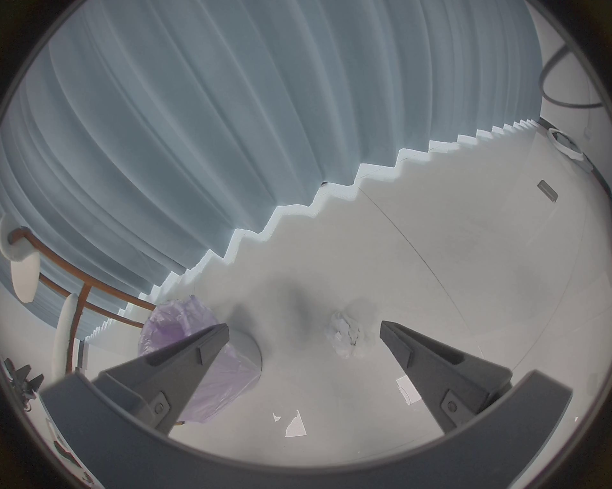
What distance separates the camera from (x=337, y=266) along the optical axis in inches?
18.31

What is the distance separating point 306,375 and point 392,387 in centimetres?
19.7

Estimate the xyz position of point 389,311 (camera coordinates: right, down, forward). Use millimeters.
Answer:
(200, 159, 351)

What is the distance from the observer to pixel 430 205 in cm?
46.1

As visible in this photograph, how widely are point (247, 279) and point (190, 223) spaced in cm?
27.6

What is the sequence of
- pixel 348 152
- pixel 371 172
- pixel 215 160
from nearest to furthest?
pixel 215 160 < pixel 348 152 < pixel 371 172

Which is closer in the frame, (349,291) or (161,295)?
(349,291)

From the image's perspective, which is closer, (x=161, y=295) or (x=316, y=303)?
(x=316, y=303)

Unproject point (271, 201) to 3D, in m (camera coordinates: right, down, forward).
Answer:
(-0.139, -0.171, 0.643)

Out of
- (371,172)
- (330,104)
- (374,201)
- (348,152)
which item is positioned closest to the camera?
(330,104)

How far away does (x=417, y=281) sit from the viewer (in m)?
0.36

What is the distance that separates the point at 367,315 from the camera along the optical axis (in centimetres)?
36.5

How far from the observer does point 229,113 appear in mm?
357

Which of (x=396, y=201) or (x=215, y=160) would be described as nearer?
(x=215, y=160)

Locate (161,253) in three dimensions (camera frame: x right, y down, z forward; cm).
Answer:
(-58.6, 3.6, 53.7)

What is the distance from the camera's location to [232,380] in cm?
21.9

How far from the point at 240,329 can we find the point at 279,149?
54.5 cm

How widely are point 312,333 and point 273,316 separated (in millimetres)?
124

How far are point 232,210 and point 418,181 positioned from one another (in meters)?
0.70

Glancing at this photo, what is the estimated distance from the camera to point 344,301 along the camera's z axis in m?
0.40

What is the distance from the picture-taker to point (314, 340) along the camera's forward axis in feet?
1.22

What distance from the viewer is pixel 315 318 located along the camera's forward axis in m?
0.40

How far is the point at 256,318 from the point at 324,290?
22.1cm
